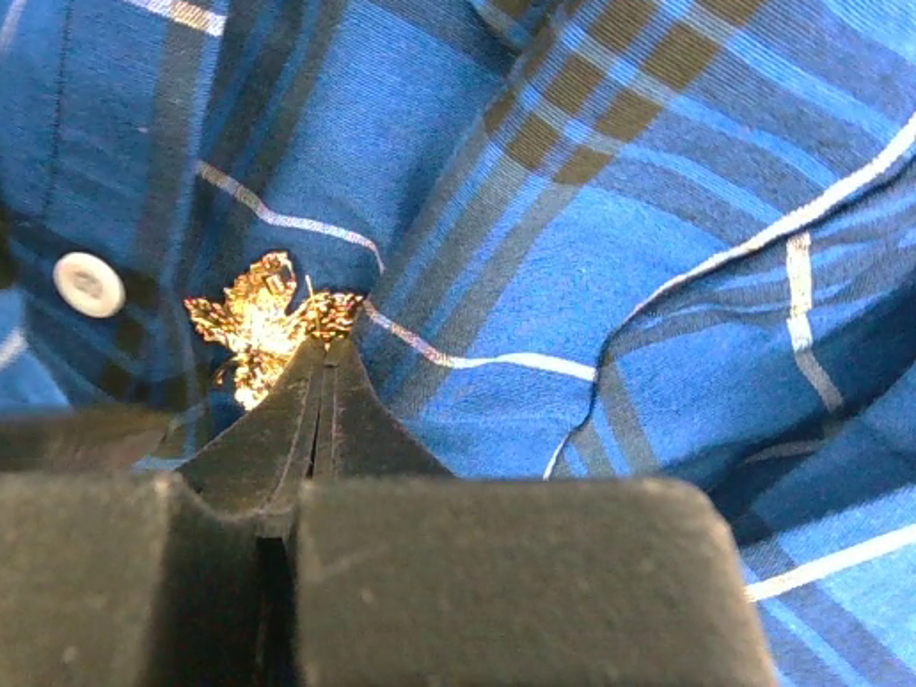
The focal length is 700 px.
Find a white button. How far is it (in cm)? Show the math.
Position in the image: (91, 281)
Opposite edges: (61, 257), (116, 313)
Span in pixels = sqrt((116 - 61)^2 + (313 - 257)^2) = 78 px
Actual span ≈ 1.5 cm
Distance = focal length * actual span / span in pixels = 700 * 1.5 / 78 = 13.5 cm
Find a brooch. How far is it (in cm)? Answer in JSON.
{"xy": [258, 327], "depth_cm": 14.5}
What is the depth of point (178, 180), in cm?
12.1
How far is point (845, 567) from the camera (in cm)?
12.6
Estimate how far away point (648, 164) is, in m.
0.12
